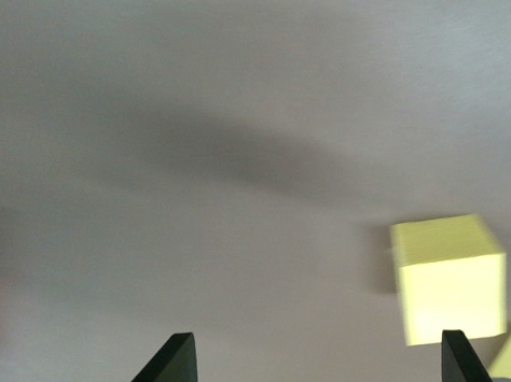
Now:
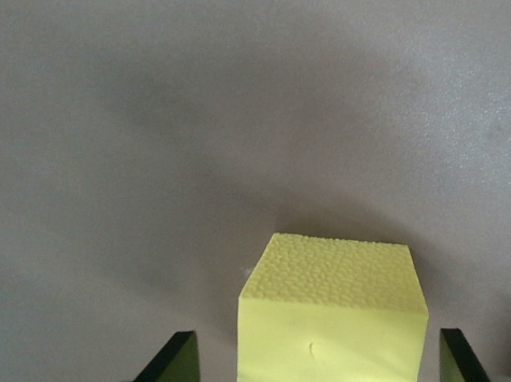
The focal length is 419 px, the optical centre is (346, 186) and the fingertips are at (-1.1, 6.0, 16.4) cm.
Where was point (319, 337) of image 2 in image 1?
[451, 280]
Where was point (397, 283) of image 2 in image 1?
[480, 241]
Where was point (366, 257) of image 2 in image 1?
[456, 229]
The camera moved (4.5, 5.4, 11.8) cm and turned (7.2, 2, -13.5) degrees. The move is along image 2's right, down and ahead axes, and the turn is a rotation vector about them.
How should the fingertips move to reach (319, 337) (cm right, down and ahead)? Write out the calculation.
In image 1: (451, 280)
Lens distortion: small
Without the rotation = (451, 280) rotated by (-7.2, -2, 13.5) degrees = (408, 357)
Disparity in x = 408 - 319 = 89 px
Pixels from centre = 408 - 346 = 62 px
Depth = (focal length × move right - pixels from centre × move ahead) / disparity = (419 × 4.5 - 62 × 11.8) / 89 = (1885.5 - 731.6) / 89 = 1153.9 / 89 = 13.0 cm
Right of the camera = (x - centre x) × depth / focal length = (319 - 346) × 13.0 / 419 = -0.8 cm
Down from the camera = (y - centre y) × depth / focal length = (337 - 186) × 13.0 / 419 = 4.7 cm
From the fingertips = (right, down, depth) - fingertips = (-0.8, 4.7, 13.0) - (-1.1, 6.0, 16.4) = (0.3, -1.3, -3.4) cm
Is that point where the fingertips would close? maybe
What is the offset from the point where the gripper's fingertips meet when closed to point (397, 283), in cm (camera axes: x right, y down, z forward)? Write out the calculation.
In image 1: (480, 241)
Lens distortion: small
Without the rotation = (480, 241) rotated by (-7.2, -2, 13.5) degrees = (445, 323)
Disparity in x = 445 - 397 = 48 px
Pixels from centre = 445 - 346 = 99 px
Depth = (focal length × move right - pixels from centre × move ahead) / disparity = (419 × 4.5 - 99 × 11.8) / 48 = (1885.5 - 1168.2) / 48 = 717.3 / 48 = 14.9 cm
Right of the camera = (x - centre x) × depth / focal length = (397 - 346) × 14.9 / 419 = 1.8 cm
Down from the camera = (y - centre y) × depth / focal length = (283 - 186) × 14.9 / 419 = 3.4 cm
From the fingertips = (right, down, depth) - fingertips = (1.8, 3.4, 14.9) - (-1.1, 6.0, 16.4) = (2.9, -2.6, -1.5) cm
Is that point where the fingertips would close? no
